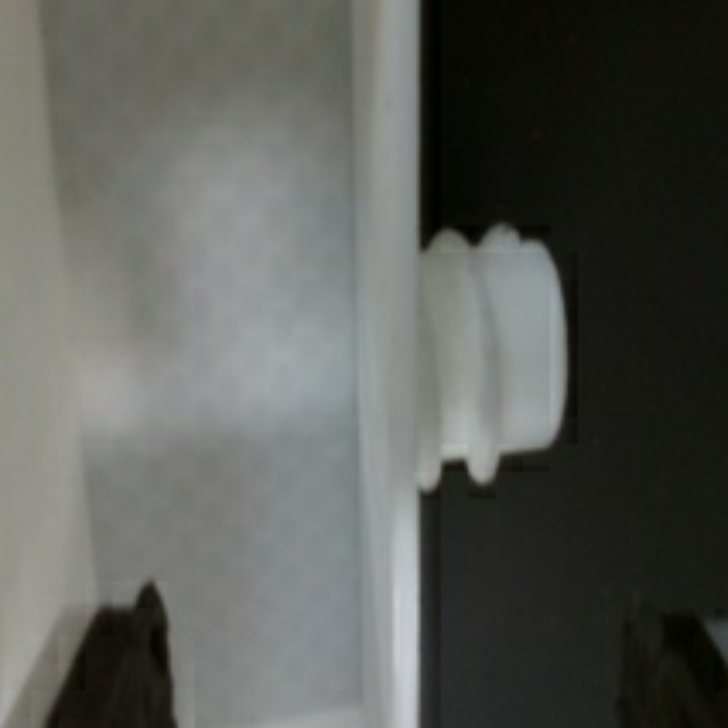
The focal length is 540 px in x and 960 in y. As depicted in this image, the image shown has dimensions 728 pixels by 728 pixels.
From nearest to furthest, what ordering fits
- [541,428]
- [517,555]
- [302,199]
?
[541,428] < [302,199] < [517,555]

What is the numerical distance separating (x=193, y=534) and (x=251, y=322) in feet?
0.101

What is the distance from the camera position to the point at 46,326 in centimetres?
10.1

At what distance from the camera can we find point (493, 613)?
0.450 ft

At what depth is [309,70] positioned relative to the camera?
10.8cm

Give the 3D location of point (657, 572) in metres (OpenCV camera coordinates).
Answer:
(0.077, 0.031, 0.142)

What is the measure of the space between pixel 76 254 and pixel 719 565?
0.162 meters

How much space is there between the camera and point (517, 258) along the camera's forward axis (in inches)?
3.58

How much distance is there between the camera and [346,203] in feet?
0.374

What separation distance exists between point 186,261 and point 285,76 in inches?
1.16

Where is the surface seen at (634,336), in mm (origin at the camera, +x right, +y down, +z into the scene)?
(65, -4, 130)

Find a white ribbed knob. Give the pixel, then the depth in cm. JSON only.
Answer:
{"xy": [490, 357], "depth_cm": 8.7}

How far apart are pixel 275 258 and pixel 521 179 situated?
0.055m

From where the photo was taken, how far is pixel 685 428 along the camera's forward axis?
13.6 cm

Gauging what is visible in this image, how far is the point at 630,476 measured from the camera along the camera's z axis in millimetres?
136

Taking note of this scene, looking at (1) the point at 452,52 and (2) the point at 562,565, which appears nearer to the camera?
(1) the point at 452,52

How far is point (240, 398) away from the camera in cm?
11.8

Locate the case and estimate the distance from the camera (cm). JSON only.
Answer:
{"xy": [217, 357], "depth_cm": 11.6}

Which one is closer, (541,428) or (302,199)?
(541,428)
